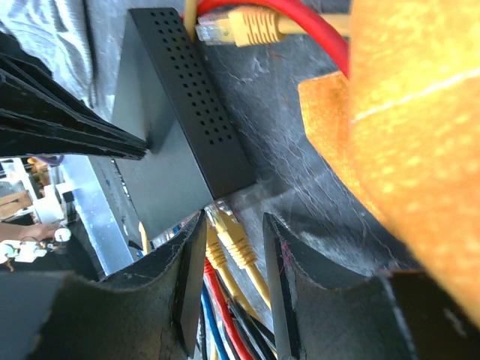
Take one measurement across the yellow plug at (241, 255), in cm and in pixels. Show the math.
Actual size ≈ 1.1 cm
Endpoints: (234, 260), (252, 249)
Size in pixels = √((252 − 234)² + (260 − 249)²) = 21 px
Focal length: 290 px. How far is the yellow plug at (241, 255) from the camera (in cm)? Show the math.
Distance from the camera = focal length × actual size / size in pixels = 290 × 1.1 / 21 = 15.2 cm
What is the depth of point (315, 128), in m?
0.106
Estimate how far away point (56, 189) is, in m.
0.932
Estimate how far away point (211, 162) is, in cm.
13.2
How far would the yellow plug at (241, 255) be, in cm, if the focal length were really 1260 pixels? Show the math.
Distance from the camera = focal length × actual size / size in pixels = 1260 × 1.1 / 21 = 66.0 cm
